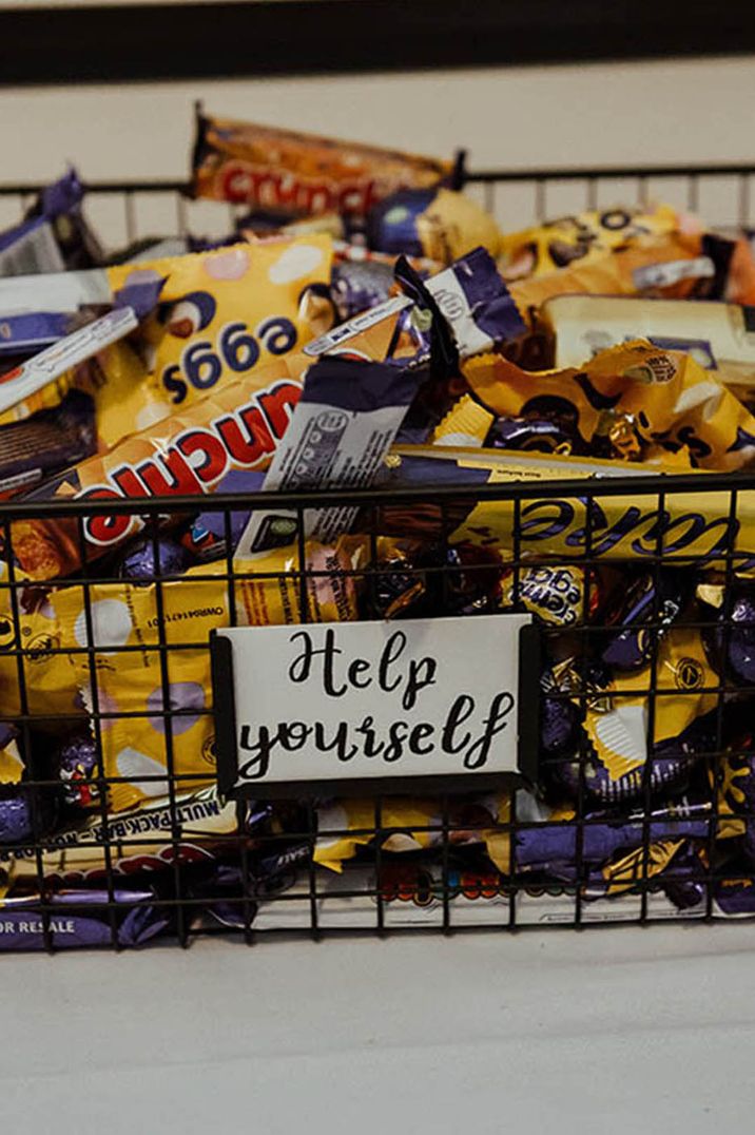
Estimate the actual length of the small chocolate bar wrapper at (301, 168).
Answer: 14.6 centimeters
